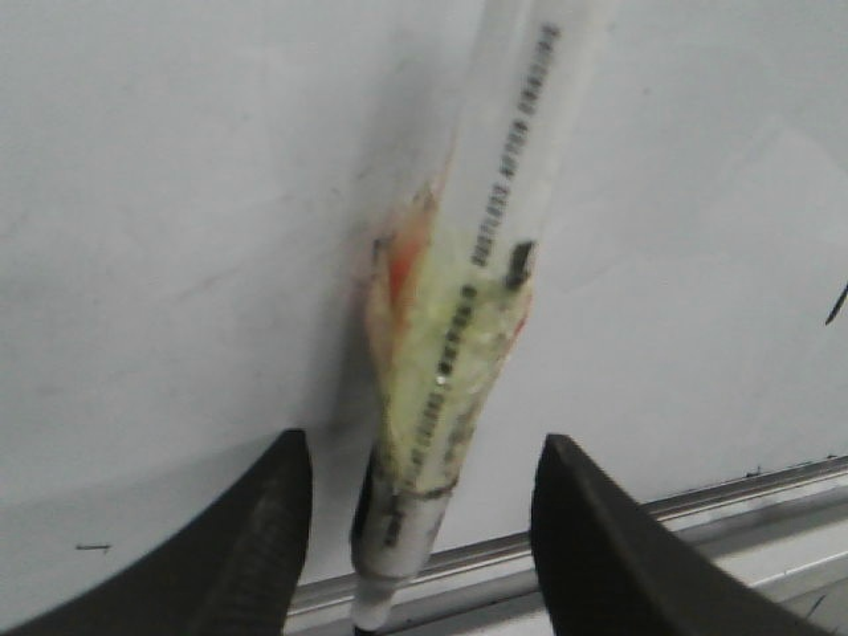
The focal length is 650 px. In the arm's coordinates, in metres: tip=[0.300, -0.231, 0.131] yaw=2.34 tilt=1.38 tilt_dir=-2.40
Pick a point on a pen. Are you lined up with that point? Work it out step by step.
Pen: pixel (490, 265)
Where the gripper would land if lowered vertically: (383, 633)
Offset right in the image ~ 0.000 m
Offset up in the image ~ -0.011 m, ignoring height (the point only appears above the landing spot because of the viewpoint)
Image right, in the arm's axes = (cos(yaw), sin(yaw)) = (cos(2.34), sin(2.34)) = (-0.696, 0.718)
Image up, in the arm's axes = (-sin(yaw), cos(yaw)) = (-0.718, -0.696)
Move = offset right * image right + offset up * image up = 0.000 * (-0.696, 0.718) + (-0.011) * (-0.718, -0.696) = (0.008, 0.008) m
New position = tip + move = (0.300, -0.231) + (0.008, 0.008) = (0.308, -0.223) m
Distance to move = sqrt(0.008**2 + 0.008**2) = 0.011 m
Lined up (within 0.02 m)? 0.011 < 0.02, so yes
